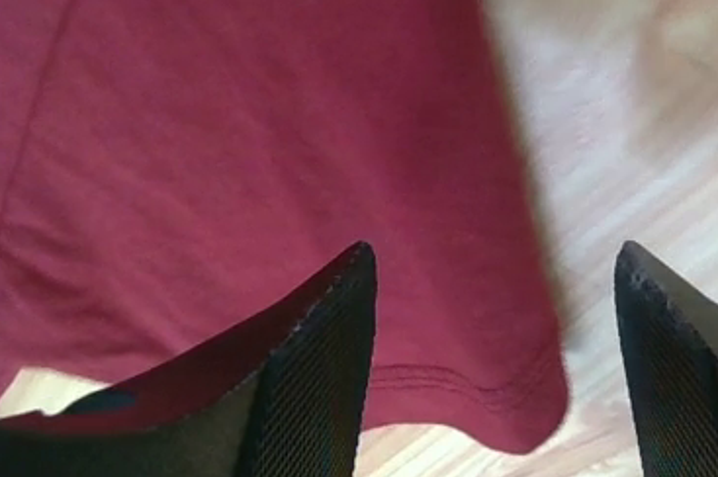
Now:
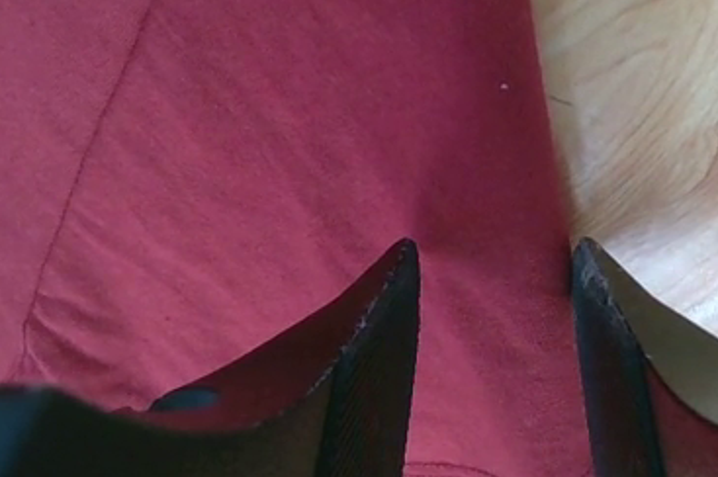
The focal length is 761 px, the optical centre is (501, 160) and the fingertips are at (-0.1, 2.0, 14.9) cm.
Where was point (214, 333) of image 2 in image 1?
[178, 252]
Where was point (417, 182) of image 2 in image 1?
[362, 87]
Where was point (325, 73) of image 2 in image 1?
out of view
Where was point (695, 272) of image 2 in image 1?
[627, 163]
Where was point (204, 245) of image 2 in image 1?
[164, 164]
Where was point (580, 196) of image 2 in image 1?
[519, 94]
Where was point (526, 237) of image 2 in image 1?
[467, 132]
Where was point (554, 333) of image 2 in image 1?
[496, 221]
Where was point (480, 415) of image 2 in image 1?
[435, 313]
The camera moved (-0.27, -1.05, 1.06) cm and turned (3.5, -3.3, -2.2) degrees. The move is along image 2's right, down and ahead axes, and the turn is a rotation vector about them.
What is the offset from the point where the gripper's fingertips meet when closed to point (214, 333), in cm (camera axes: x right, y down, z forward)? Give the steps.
Match in image 1: (178, 252)
Lens distortion: small
Corrected for the turn = (178, 252) rotated by (-3.5, 3.3, 2.2) degrees = (222, 285)
Parallax in y = 285 - 333 = -48 px
Pixels from centre = 285 - 160 = 125 px
Depth = (focal length * move down - pixels from centre * move ahead) / parallax = (761 * (-1.05) - 125 * 1.06) / (-48) = (-799.05 - 132.5) / (-48) = -931.55 / (-48) = 19.4 cm
Right of the camera = (x - centre x) * depth / focal length = (214 - 501) * 19.4 / 761 = -7.3 cm
Down from the camera = (y - centre y) * depth / focal length = (333 - 160) * 19.4 / 761 = 4.4 cm
Offset = (right, down, depth) - fingertips = (-7.3, 4.4, 19.4) - (-0.1, 2.0, 14.9) = (-7.2, 2.4, 4.5) cm
If I closed now, would that point be between the fingertips? no
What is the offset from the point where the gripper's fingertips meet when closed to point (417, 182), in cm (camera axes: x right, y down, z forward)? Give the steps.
Match in image 1: (362, 87)
Lens distortion: small
Corrected for the turn = (362, 87) rotated by (-3.5, 3.3, 2.2) degrees = (409, 130)
Parallax in y = 130 - 182 = -52 px
Pixels from centre = 130 - 160 = -30 px
Depth = (focal length * move down - pixels from centre * move ahead) / parallax = (761 * (-1.05) - (-30) * 1.06) / (-52) = (-799.05 - (-31.8)) / (-52) = -767.25 / (-52) = 14.8 cm
Right of the camera = (x - centre x) * depth / focal length = (417 - 501) * 14.8 / 761 = -1.6 cm
Down from the camera = (y - centre y) * depth / focal length = (182 - 160) * 14.8 / 761 = 0.4 cm
Offset = (right, down, depth) - fingertips = (-1.6, 0.4, 14.8) - (-0.1, 2.0, 14.9) = (-1.5, -1.6, -0.1) cm
If I closed now, would that point be between the fingertips? maybe
